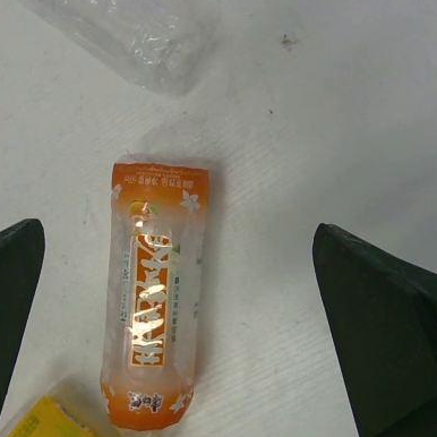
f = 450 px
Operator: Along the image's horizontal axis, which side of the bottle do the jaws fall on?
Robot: right
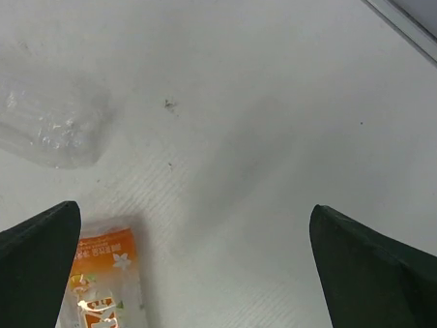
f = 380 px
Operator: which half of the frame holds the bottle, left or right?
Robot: left
